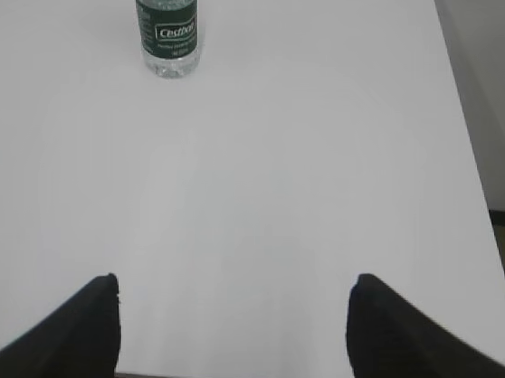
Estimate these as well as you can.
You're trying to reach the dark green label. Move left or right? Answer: left
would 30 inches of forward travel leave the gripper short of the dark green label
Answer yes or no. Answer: no
